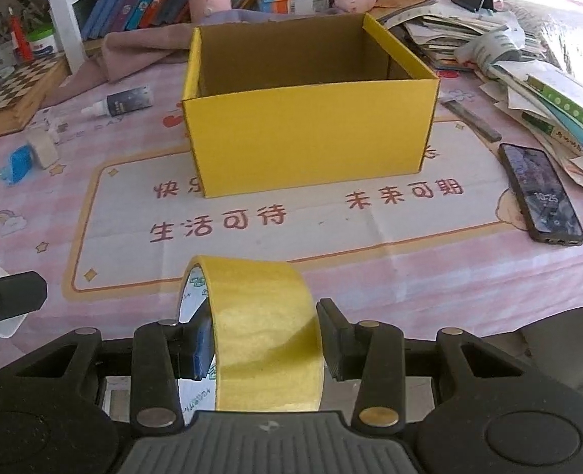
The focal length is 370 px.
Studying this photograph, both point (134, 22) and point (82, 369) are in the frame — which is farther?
point (134, 22)

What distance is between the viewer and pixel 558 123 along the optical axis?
1.386ft

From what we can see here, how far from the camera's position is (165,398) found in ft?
0.20

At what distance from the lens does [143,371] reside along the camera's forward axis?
6.9 cm

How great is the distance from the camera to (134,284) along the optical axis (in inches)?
12.74

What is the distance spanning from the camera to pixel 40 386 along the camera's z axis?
0.06 m

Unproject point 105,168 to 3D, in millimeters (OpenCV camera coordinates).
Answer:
(-237, -86, 439)

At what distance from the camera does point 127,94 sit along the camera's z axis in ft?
1.67

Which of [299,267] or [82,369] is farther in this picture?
[299,267]

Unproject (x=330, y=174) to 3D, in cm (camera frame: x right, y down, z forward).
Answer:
(4.1, -6.6, 39.4)

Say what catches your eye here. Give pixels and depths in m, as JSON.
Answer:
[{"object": "phone", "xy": [542, 194], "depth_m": 0.374}, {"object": "small dark dropper bottle", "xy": [122, 102], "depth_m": 0.510}, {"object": "white block", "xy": [43, 148], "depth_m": 0.429}, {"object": "open yellow cardboard box", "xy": [310, 133], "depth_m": 0.350}, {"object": "chessboard box", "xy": [18, 100], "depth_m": 0.509}]

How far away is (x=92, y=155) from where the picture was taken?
459 mm

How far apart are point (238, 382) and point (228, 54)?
478 mm

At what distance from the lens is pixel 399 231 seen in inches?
14.14

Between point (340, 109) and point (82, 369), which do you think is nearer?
point (82, 369)

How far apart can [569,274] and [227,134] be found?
0.41 m

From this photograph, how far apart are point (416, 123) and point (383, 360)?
33.2 cm

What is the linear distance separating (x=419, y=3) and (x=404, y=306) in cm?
59.8
